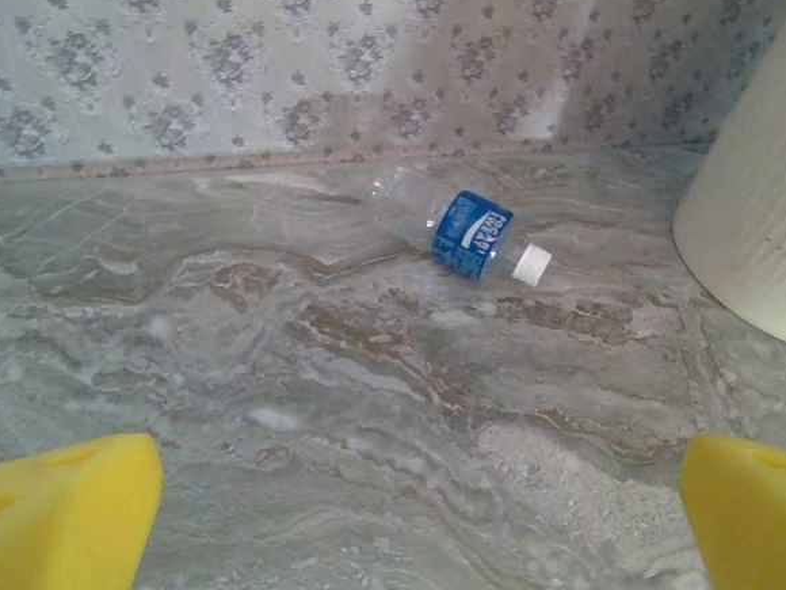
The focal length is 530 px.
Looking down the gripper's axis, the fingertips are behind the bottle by thirty-two centimetres.
